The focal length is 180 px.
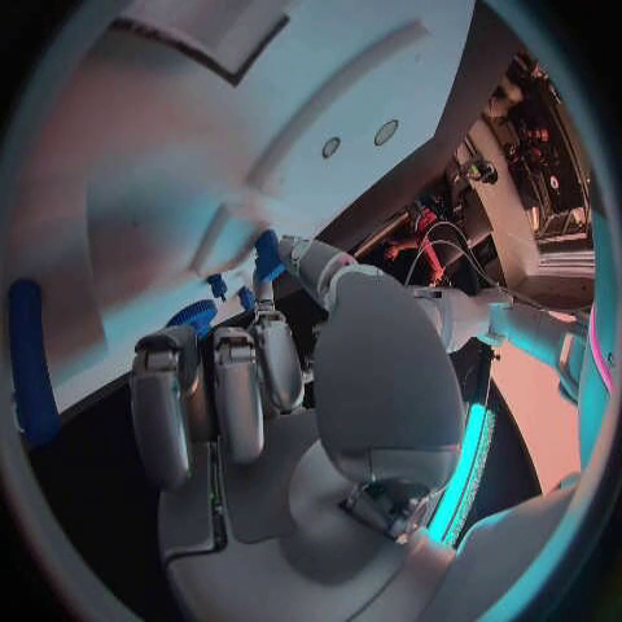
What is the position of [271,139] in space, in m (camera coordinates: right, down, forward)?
(-0.016, -0.065, 0.066)

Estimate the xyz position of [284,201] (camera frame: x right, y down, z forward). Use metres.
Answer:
(-0.014, -0.059, 0.109)

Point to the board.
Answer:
(196, 131)

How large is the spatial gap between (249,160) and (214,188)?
0.02 meters

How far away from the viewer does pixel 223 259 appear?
0.381 feet

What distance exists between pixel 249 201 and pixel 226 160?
0.03m

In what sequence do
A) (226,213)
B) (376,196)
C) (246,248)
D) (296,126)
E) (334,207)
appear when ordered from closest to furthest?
(296,126), (226,213), (246,248), (334,207), (376,196)

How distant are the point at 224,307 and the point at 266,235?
14.9 cm

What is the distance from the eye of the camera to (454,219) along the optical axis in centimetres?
39.1

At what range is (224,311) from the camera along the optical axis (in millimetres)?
259

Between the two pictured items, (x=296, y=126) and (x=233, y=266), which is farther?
(x=233, y=266)

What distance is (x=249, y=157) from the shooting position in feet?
0.22

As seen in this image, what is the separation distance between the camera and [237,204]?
0.09m

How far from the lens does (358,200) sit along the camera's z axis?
8.45 inches

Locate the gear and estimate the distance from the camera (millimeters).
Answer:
[196, 316], 156 millimeters

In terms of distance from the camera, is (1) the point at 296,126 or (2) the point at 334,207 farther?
(2) the point at 334,207

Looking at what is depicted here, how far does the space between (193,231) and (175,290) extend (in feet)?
0.18

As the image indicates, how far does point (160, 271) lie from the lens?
0.276 ft

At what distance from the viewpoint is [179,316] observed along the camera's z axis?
0.474 ft
